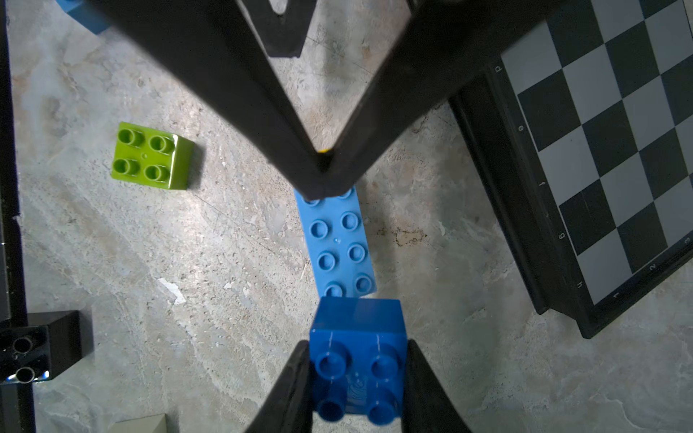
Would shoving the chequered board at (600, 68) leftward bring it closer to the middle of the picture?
yes
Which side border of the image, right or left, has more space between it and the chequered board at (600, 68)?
left
